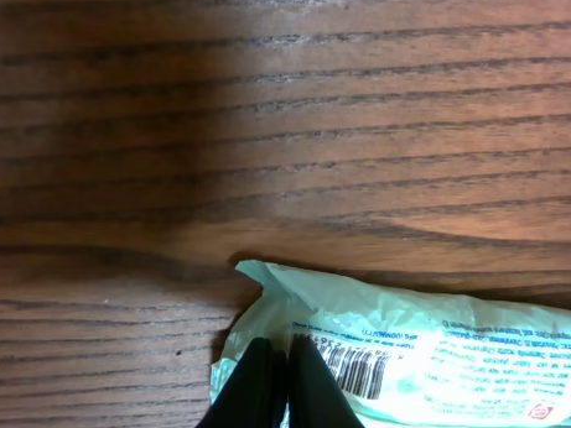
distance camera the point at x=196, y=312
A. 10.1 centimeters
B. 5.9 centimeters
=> A
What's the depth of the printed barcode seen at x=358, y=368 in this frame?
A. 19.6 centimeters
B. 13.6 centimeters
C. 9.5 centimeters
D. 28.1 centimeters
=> C
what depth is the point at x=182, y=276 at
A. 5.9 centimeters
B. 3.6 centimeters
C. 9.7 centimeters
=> C
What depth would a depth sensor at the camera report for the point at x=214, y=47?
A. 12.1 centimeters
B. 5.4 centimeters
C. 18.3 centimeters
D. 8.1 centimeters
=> D
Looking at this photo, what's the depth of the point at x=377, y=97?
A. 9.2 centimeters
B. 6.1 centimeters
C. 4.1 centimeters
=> A
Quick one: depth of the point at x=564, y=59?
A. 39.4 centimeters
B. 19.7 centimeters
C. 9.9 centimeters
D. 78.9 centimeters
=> C
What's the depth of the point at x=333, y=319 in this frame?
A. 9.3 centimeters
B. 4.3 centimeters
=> A
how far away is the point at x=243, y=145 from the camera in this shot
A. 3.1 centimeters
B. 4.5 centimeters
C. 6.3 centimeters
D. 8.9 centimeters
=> D
